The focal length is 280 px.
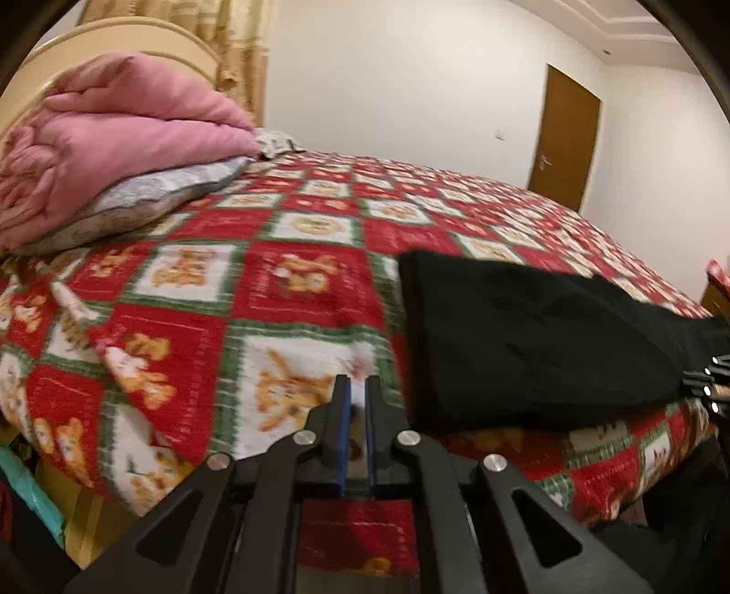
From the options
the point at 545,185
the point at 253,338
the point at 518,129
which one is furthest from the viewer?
the point at 545,185

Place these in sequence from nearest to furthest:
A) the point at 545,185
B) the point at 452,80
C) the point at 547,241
the point at 547,241, the point at 452,80, the point at 545,185

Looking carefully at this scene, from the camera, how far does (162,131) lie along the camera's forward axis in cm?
22.3

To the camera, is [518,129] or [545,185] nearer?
[518,129]

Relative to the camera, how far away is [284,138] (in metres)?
1.036

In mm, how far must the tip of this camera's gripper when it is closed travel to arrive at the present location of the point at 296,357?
35

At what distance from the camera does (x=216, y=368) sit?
13.0cm

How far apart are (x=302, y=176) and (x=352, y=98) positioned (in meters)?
1.970

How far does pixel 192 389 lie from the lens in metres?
0.119

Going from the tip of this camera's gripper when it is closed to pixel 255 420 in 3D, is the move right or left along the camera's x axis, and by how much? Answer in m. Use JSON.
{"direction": "left", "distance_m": 0.046}

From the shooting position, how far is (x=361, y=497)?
0.329 feet

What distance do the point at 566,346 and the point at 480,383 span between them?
8.9 centimetres

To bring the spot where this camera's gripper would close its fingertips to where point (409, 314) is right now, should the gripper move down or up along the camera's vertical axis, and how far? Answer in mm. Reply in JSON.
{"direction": "up", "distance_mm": 33}

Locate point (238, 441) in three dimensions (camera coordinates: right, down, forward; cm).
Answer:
(-5.3, 5.8, 10.8)

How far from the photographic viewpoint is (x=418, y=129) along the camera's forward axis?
1995 mm

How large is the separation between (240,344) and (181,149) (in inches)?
12.55

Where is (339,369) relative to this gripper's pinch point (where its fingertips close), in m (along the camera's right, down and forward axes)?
(-0.008, -0.005, 0.010)

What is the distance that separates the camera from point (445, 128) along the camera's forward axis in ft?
6.505

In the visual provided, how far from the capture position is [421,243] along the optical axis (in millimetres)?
264

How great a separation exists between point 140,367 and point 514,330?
0.709 feet

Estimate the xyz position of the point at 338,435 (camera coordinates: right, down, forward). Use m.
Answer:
(-0.006, 0.039, 0.081)

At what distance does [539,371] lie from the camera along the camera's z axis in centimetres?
12.7

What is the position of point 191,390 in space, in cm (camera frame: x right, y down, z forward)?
(-8.2, 4.0, 11.8)

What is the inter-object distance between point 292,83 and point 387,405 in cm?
256.6

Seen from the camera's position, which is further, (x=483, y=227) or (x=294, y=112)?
(x=294, y=112)

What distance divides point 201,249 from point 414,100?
246.4 cm

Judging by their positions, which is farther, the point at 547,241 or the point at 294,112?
the point at 294,112
